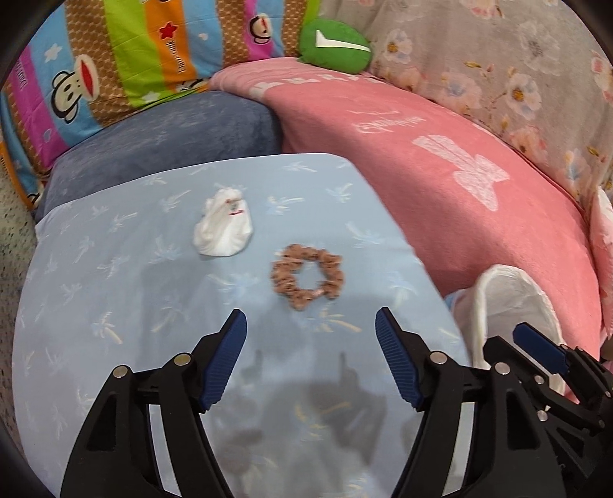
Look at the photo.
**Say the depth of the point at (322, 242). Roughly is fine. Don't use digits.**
Twenty-eight centimetres

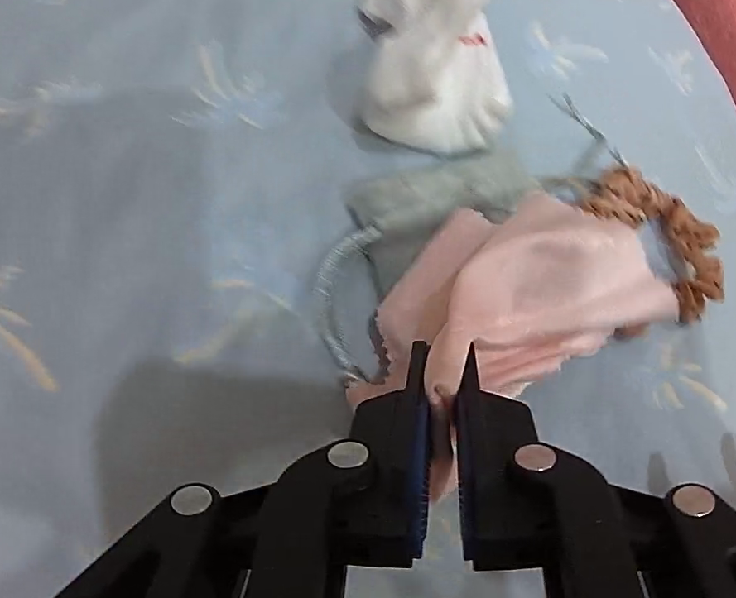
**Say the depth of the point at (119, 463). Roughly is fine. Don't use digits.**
Thirteen centimetres

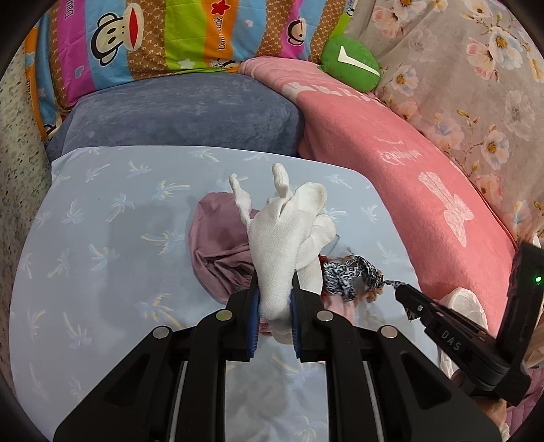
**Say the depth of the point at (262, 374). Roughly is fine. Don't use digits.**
Seventeen centimetres

